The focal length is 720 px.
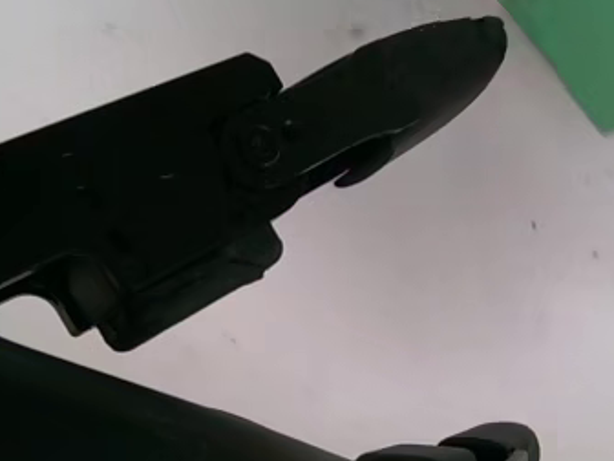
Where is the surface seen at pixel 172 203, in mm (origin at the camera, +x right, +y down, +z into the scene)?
(-16, -3, 87)

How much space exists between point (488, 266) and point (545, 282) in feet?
0.091

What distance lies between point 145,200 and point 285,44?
0.667 feet

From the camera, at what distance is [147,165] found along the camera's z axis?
8.6 cm

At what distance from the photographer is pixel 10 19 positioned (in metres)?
0.312

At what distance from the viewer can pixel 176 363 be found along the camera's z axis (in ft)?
1.716

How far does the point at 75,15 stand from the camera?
0.980 ft

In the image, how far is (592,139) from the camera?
264mm

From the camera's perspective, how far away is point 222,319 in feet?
1.491

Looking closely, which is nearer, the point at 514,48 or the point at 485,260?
the point at 514,48

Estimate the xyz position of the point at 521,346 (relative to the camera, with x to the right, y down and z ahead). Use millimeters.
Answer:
(115, 62, 378)

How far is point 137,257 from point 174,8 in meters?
0.217

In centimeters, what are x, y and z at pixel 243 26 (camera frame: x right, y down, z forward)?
(-2.3, -7.5, 27.6)

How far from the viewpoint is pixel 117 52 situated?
1.008 ft

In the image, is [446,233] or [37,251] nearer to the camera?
[37,251]

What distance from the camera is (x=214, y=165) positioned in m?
0.091

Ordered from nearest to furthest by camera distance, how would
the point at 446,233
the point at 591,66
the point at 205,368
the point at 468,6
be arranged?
the point at 591,66, the point at 468,6, the point at 446,233, the point at 205,368

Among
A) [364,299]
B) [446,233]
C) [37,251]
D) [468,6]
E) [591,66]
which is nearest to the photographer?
[37,251]

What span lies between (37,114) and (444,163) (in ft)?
0.645

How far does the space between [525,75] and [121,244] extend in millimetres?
204

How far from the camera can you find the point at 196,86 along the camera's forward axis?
0.091m

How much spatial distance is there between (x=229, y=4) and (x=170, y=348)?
0.296 m

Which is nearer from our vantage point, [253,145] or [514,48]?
[253,145]
